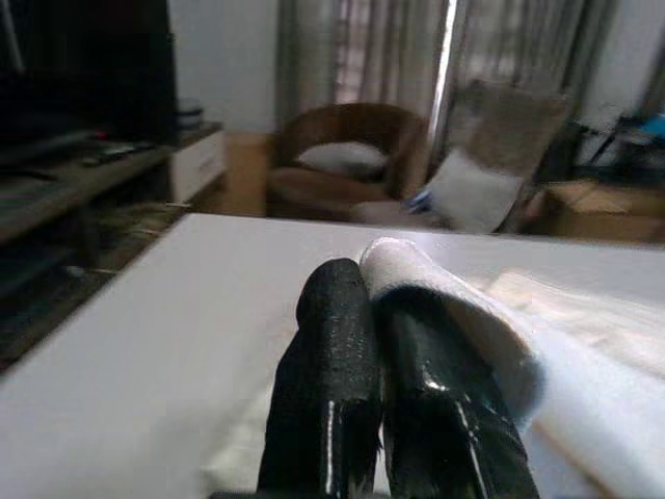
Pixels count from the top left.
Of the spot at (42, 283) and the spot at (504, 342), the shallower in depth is the spot at (504, 342).
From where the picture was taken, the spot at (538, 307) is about 46.5 centimeters away.
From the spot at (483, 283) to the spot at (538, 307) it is 6.6 centimeters.
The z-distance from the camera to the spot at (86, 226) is 100.2 centimeters.
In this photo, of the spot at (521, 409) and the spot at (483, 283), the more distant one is the spot at (483, 283).
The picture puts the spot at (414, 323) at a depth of 6.5 centimeters.
